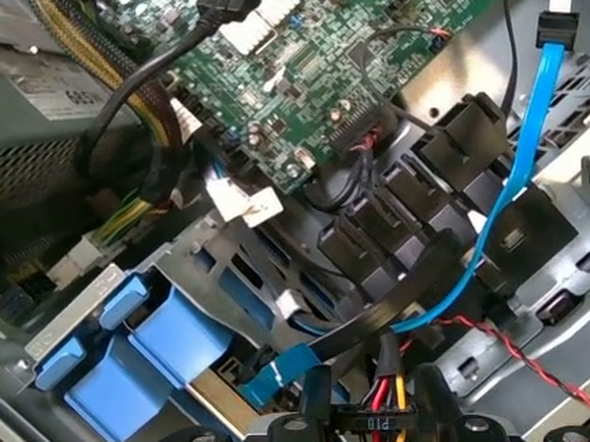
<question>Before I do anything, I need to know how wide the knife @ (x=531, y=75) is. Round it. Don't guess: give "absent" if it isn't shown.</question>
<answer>absent</answer>
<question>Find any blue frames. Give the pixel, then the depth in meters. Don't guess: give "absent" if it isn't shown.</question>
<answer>(x=158, y=352), 0.18 m</answer>
